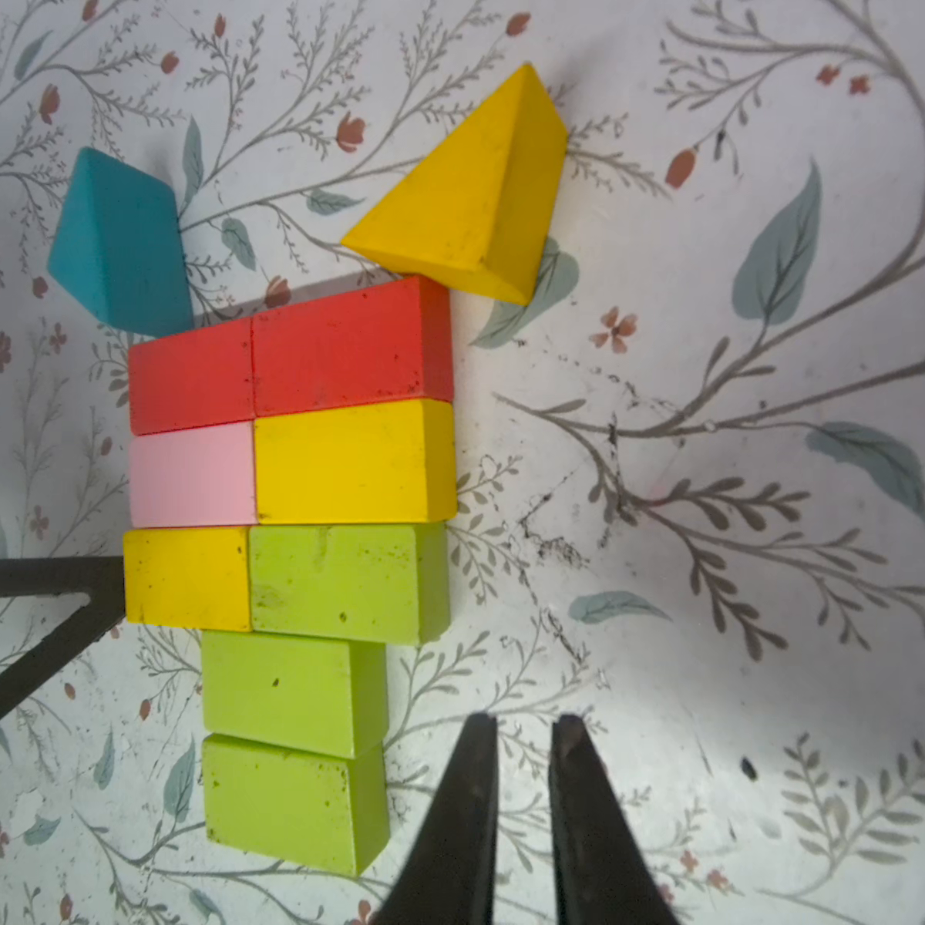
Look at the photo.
how much do we translate the arm in the plane normal to the approach direction to target the yellow triangle at pixel (471, 191)
Give it in centimetres. Return JSON. Use signs: + is right and down.
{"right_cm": -1.2, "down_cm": -8.5}
Give me the range from the camera to the yellow triangle at pixel (471, 191). Give it in centimetres. Return JSON.
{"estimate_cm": 11.1}
Distance, please: fingertips to the teal triangle at pixel (119, 240). Give it in centimetres. Return JSON.
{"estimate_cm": 19.3}
